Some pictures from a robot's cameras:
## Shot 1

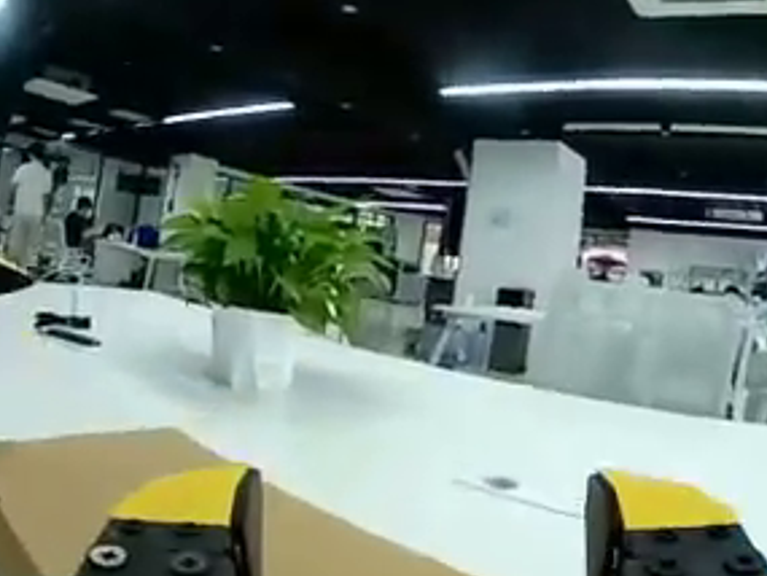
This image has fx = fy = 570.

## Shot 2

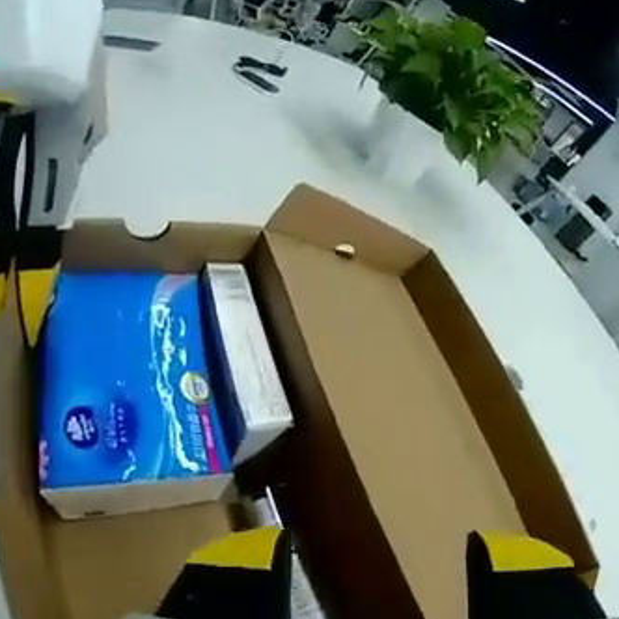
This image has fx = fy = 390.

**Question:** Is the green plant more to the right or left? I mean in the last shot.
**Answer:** Right

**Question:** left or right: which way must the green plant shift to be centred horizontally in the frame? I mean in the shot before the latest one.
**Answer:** Right

